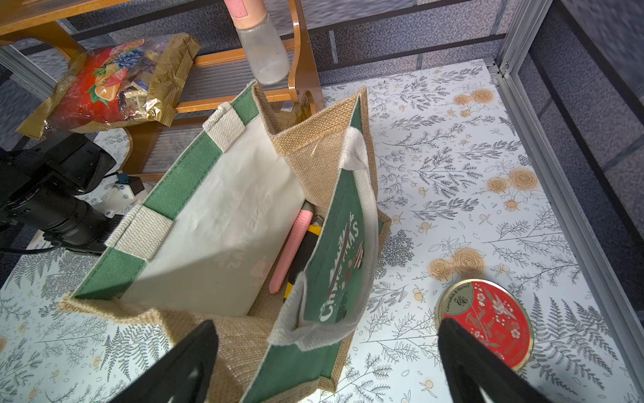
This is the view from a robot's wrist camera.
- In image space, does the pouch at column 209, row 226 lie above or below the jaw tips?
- Above.
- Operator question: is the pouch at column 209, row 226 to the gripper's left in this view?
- Yes.
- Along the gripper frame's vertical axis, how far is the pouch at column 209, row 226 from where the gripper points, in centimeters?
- Down: 5.0 centimeters.
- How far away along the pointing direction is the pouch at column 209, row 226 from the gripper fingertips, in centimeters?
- About 15.6 centimeters.
